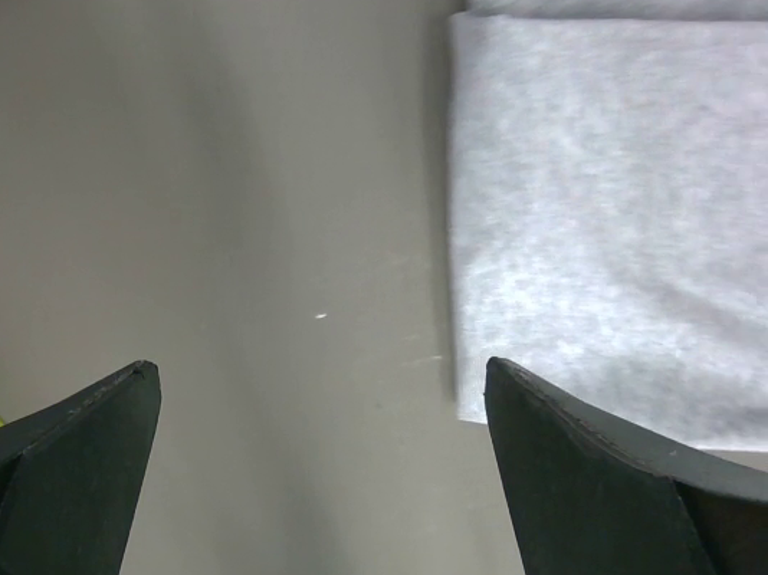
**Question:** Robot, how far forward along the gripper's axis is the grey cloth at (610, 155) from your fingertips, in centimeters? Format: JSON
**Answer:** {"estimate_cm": 13.3}

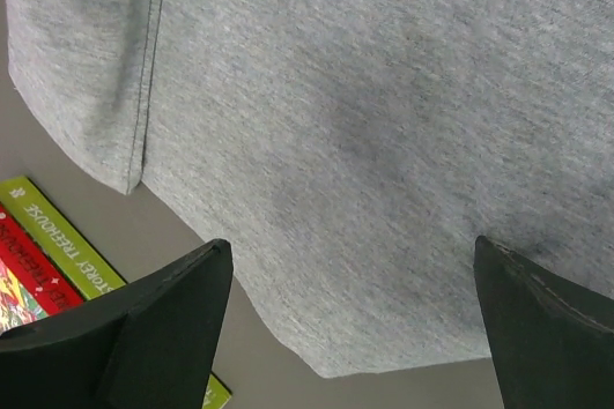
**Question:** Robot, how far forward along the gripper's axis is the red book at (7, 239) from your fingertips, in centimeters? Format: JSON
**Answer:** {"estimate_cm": 5.8}

